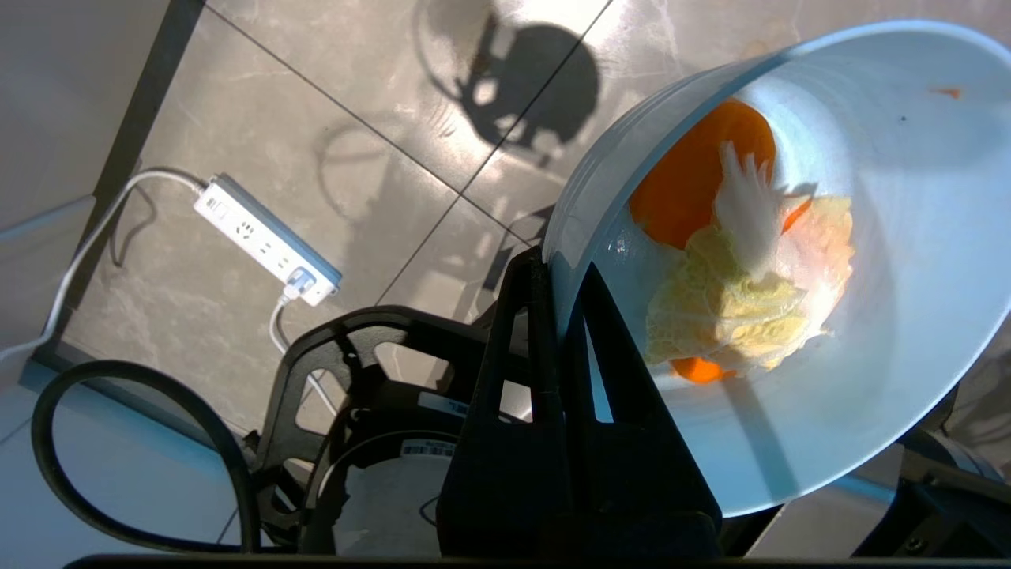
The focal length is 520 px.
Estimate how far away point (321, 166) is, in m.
0.676
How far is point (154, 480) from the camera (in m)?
0.769
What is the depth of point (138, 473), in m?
0.762
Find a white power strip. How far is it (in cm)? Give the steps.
Pixel: (230, 208)
Opposite edges: (206, 188), (332, 293)
Apparent span = sqrt((332 - 206)^2 + (293 - 188)^2) = 164 px
Real span ≈ 20.8 cm
Depth = focal length * real span / apparent span = 520 * 20.8 / 164 = 66.0 cm
